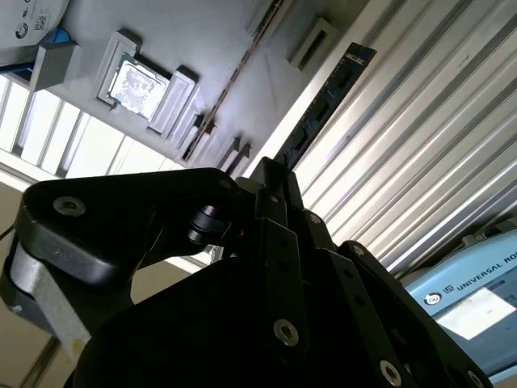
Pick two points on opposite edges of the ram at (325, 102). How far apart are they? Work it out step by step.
Actual size: about 6.2 cm
Endpoints: (283, 163), (364, 47)
Size in the image = sqrt((364 - 283)^2 + (163 - 47)^2) = 141 px
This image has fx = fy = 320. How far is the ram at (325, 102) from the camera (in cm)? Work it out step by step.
Distance = focal length * actual size / size in the image = 320 * 6.2 / 141 = 14.1 cm
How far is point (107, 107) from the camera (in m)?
0.25
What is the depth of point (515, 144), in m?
0.28
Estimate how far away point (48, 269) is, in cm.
6.9
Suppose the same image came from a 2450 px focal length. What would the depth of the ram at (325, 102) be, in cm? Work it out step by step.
Distance = focal length * actual size / size in the image = 2450 * 6.2 / 141 = 107.7 cm
